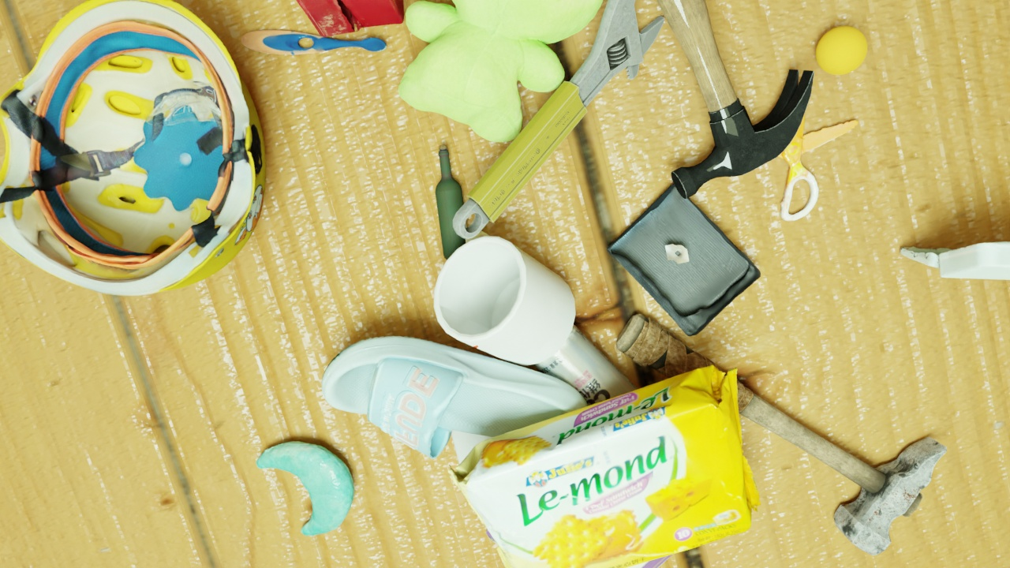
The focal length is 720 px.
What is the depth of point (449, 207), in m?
0.656
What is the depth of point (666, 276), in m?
0.650
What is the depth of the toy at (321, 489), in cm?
72.0
